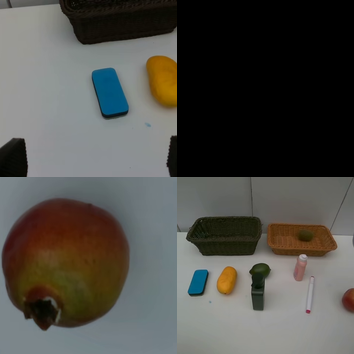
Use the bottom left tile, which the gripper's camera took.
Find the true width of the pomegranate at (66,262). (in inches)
2.9 in

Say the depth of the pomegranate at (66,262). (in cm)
17.8 cm

